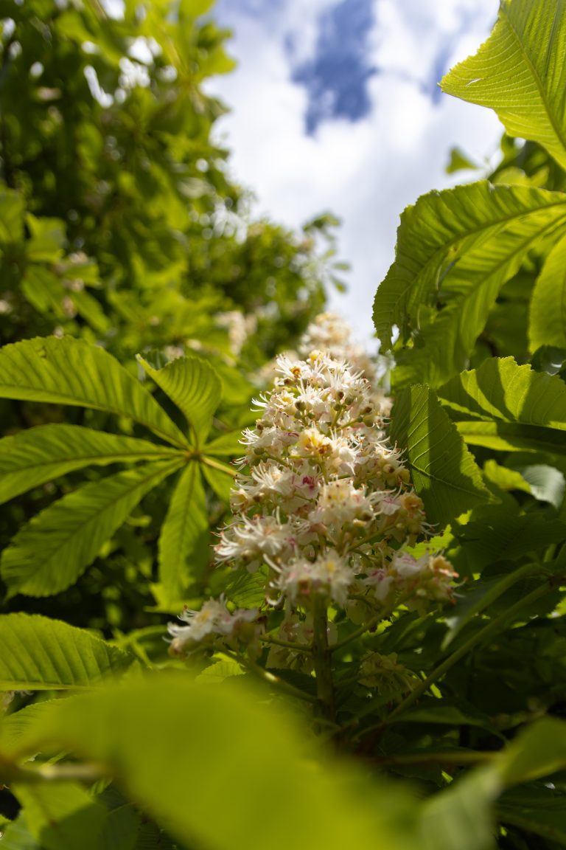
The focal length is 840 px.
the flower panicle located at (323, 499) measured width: 9 cm.
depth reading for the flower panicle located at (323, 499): 37 cm.
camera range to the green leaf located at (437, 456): 40 cm.
